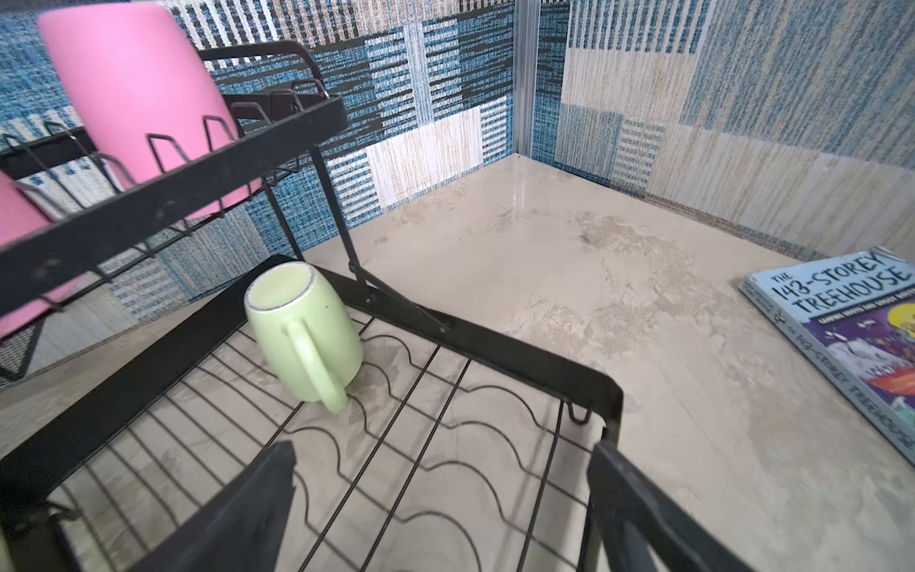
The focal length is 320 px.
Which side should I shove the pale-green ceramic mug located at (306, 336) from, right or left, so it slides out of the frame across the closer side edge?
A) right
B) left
A
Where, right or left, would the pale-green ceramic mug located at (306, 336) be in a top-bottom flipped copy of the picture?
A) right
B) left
B
